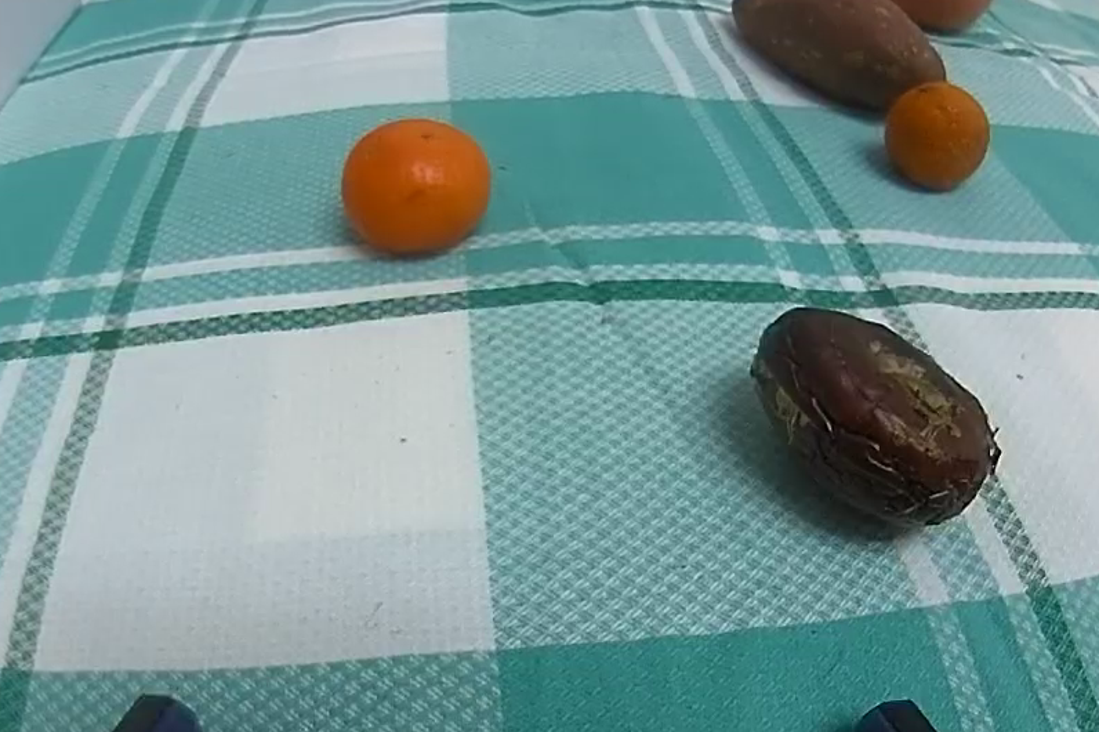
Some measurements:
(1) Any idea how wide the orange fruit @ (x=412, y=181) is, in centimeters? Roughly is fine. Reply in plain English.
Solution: For the orange fruit @ (x=412, y=181), the width is 3 cm.
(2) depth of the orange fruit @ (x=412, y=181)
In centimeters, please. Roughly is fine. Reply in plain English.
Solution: From the lens, the orange fruit @ (x=412, y=181) is about 17 cm away.
